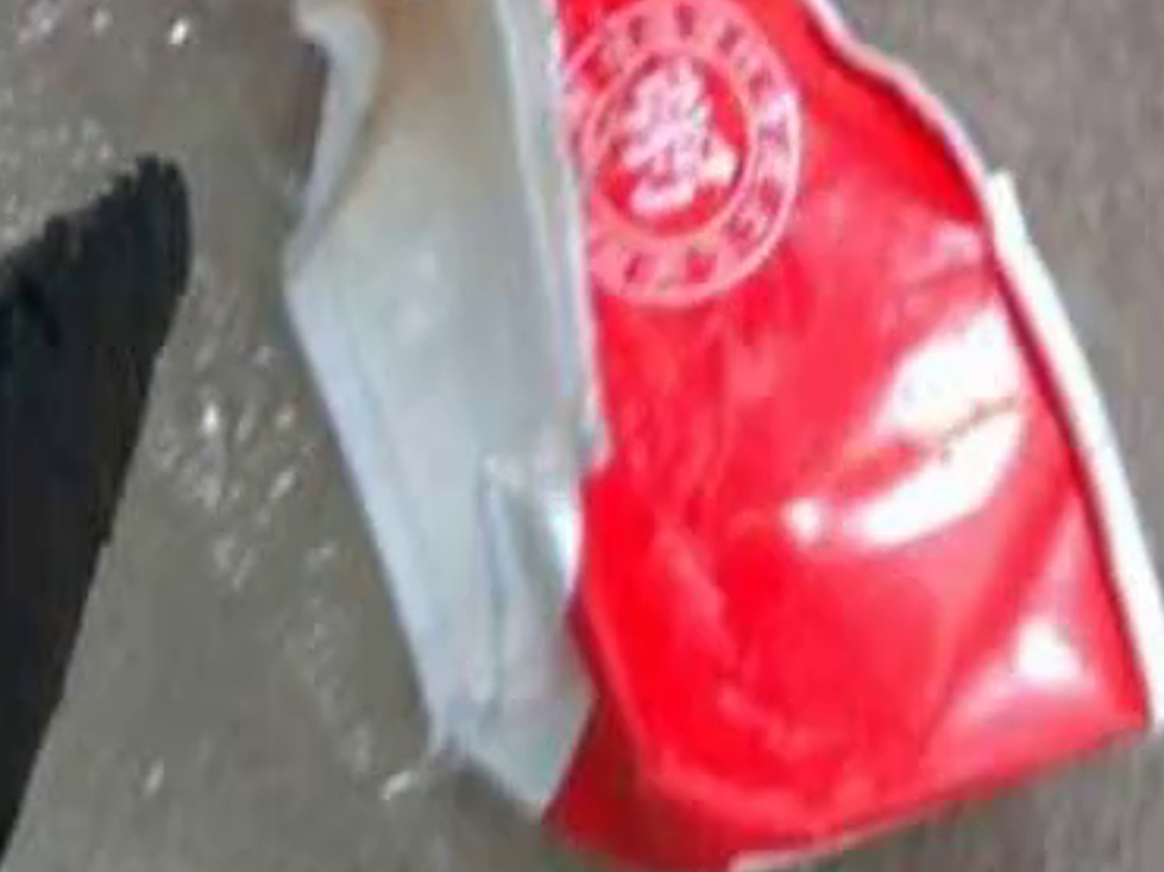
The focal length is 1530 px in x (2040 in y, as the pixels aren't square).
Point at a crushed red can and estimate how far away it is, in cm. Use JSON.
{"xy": [709, 388], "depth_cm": 20.6}
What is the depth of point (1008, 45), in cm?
27.9
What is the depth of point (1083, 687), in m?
0.210
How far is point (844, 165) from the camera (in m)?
0.226
